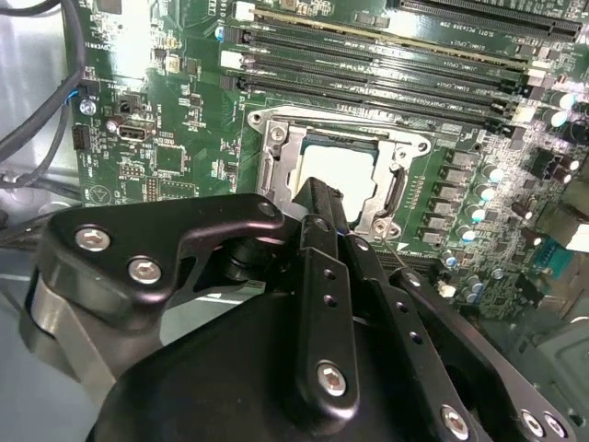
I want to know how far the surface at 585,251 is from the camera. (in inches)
approx. 8.3 inches

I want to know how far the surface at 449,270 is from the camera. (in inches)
approx. 9.4 inches

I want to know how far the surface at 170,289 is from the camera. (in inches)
approx. 2.7 inches

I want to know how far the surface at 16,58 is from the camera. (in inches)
approx. 7.6 inches

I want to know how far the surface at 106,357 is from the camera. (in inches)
approx. 2.5 inches

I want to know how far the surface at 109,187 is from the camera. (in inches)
approx. 8.4 inches

